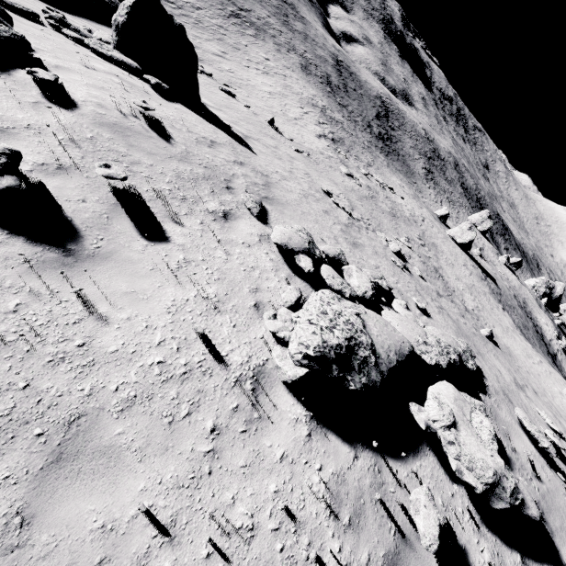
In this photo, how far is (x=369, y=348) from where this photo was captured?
484 centimetres

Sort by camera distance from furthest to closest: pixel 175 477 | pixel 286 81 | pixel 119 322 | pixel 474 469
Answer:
pixel 286 81, pixel 474 469, pixel 119 322, pixel 175 477

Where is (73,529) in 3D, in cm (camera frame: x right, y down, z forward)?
(-195, 230, 272)

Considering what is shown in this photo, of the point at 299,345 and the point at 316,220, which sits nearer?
the point at 299,345

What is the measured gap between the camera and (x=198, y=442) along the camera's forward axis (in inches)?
138

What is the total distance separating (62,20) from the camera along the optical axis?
1167 centimetres

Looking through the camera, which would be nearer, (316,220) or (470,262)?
(316,220)

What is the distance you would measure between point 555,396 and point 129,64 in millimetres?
23380

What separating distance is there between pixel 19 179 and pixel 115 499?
4.31 m

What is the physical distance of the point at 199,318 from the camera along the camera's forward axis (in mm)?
4498

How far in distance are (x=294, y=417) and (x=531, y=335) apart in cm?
3769

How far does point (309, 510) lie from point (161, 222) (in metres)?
5.28

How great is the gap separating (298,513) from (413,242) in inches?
816

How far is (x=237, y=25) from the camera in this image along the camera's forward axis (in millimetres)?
39806

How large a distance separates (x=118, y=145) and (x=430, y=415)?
26.5ft

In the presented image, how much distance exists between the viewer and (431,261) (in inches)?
808

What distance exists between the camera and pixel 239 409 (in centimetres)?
392

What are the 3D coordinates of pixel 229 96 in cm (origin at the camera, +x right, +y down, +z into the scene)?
(-389, -1357, 2156)

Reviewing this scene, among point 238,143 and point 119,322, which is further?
point 238,143

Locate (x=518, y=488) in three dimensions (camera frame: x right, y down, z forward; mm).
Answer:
(3816, 3325, 4690)

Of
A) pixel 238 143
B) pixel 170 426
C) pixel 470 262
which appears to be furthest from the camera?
pixel 470 262

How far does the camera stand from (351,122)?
166ft

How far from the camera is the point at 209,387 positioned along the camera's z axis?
12.8 feet
